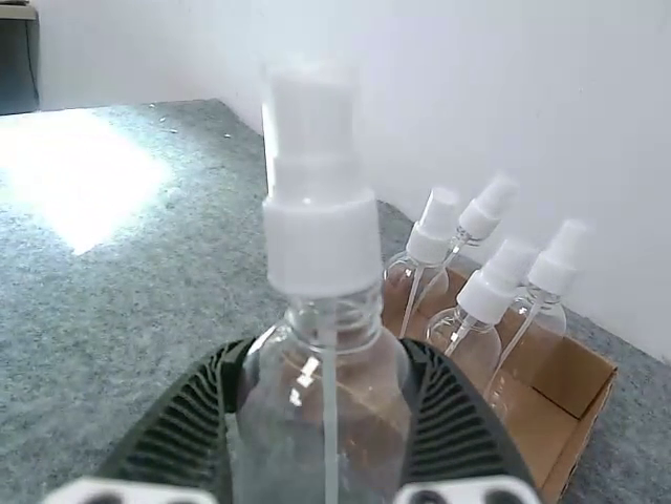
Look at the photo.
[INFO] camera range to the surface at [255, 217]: 17.5 inches
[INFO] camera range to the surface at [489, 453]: 3.5 inches
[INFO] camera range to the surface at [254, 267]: 15.1 inches
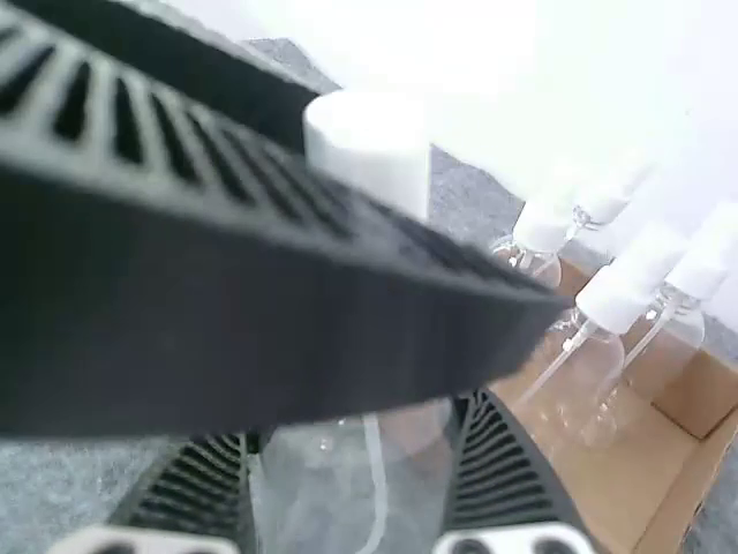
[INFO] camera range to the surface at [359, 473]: 3.9 inches
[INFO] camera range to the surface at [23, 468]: 8.8 inches
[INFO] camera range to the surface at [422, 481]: 4.0 inches
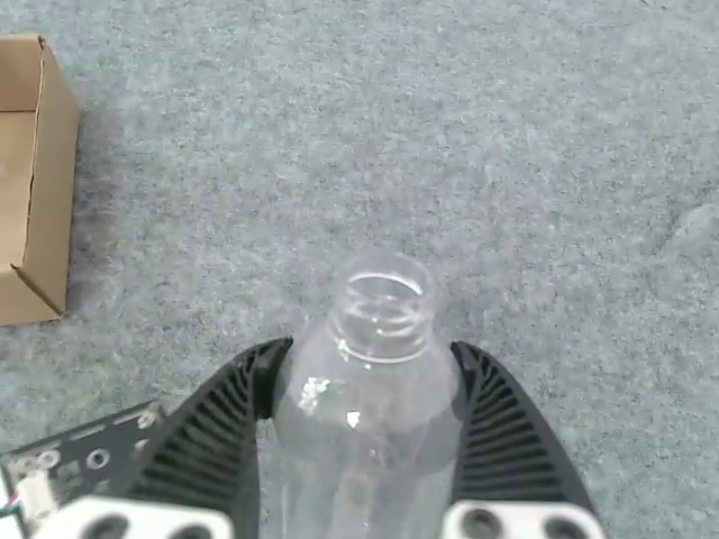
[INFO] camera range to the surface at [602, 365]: 10.9 inches
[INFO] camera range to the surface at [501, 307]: 11.3 inches
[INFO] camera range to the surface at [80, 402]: 9.8 inches
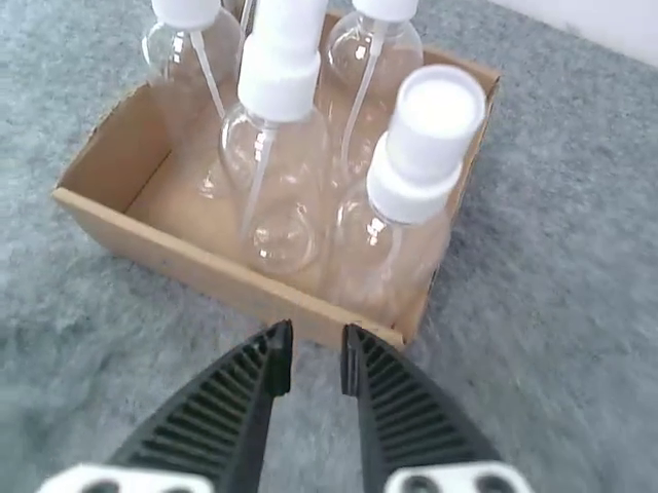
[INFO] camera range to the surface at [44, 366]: 9.0 inches
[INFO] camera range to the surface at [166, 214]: 10.7 inches
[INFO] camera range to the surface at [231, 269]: 7.7 inches
